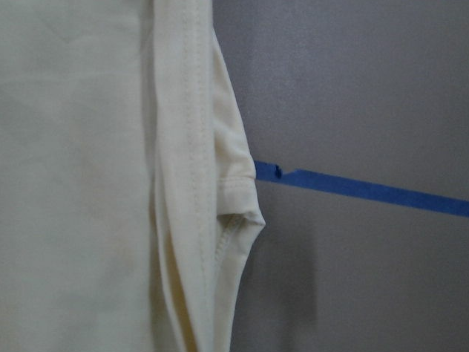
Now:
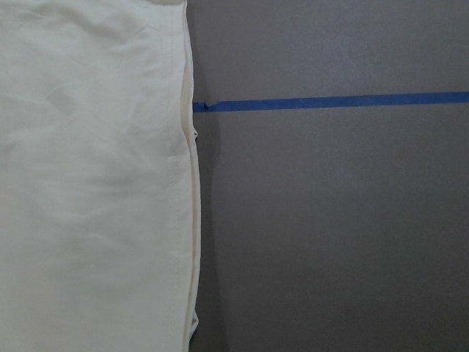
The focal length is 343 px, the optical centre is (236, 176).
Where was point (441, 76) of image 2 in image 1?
out of view
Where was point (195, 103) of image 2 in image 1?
[263, 164]
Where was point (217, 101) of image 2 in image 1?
[296, 168]
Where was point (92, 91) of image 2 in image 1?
[76, 96]
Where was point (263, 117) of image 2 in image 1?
[360, 211]
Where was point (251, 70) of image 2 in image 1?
[351, 128]
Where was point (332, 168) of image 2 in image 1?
[439, 308]
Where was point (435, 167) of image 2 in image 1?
out of view
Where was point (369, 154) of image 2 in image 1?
out of view
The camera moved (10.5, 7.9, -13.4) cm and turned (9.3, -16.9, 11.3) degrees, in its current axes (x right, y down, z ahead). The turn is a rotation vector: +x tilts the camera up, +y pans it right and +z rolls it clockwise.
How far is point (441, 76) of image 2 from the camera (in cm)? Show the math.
Same point in image 1: out of view, so can't triangulate
Depth by eye ~ 28.9 cm
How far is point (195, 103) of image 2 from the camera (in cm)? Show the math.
Same point in image 1: (263, 164)
Lens distortion: small
Without the rotation = (263, 164) rotated by (-9.3, 16.9, -11.3) degrees = (373, 205)
Parallax in x = 373 - 195 = 178 px
Pixels from centre = 373 - 236 = 137 px
Depth = (focal length * move right - pixels from centre * move ahead) / parallax = (343 * 10.5 - 137 * (-13.4)) / 178 = (3601.5 - (-1835.8)) / 178 = 5437.3 / 178 = 30.5 cm
